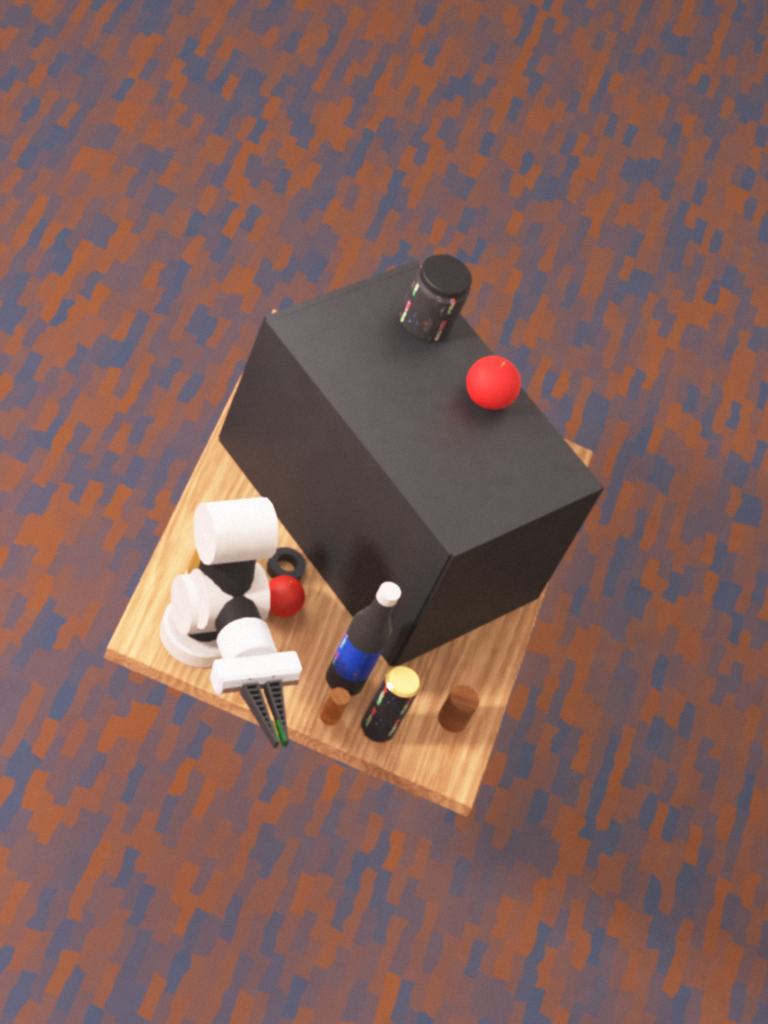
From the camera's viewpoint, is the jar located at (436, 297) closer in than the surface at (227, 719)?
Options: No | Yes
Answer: Yes
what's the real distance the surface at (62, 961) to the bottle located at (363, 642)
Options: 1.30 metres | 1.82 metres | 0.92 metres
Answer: 0.92 metres
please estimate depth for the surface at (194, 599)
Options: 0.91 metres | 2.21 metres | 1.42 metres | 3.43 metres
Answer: 3.43 metres
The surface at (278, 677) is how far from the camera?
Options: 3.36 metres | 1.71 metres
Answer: 3.36 metres
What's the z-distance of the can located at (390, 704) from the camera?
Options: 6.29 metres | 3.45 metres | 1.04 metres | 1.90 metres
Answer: 3.45 metres
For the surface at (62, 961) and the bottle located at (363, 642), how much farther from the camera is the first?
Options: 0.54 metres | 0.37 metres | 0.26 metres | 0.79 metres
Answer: 0.54 metres
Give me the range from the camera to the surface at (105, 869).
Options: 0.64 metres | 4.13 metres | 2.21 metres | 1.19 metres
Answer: 4.13 metres
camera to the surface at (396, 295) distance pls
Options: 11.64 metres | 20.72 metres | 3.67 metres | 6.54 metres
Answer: 3.67 metres
